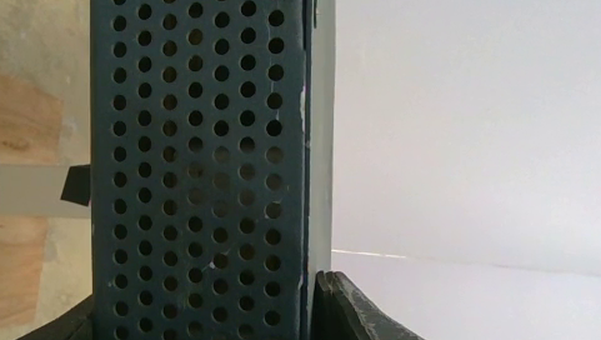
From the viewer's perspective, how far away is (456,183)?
0.862m

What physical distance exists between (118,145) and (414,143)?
72.3 centimetres

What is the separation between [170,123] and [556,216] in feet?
3.028

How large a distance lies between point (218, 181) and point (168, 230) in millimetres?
14

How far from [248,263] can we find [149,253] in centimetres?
2.0

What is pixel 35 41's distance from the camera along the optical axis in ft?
1.615

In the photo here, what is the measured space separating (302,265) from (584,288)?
44.26 inches

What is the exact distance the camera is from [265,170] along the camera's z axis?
9.6cm

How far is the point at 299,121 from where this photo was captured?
0.313ft

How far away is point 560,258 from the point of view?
1.019 metres

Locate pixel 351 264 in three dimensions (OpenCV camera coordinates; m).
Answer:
(0.101, 0.191, 1.092)

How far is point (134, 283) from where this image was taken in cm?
10.0

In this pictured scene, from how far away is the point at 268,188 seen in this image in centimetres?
9.6

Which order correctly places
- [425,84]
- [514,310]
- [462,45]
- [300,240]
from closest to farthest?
[300,240] < [462,45] < [425,84] < [514,310]

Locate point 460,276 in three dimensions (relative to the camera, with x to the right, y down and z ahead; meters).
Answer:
(0.312, 0.211, 1.073)

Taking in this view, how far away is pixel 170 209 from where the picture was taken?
10.0cm

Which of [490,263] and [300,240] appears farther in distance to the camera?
[490,263]

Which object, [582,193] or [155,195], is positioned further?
[582,193]

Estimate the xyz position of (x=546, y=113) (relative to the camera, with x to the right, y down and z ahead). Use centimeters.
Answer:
(31.0, -7.1, 70.6)

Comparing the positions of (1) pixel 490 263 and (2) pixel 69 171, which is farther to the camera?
(1) pixel 490 263

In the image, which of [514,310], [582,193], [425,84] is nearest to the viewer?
[425,84]

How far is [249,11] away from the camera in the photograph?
0.097 meters
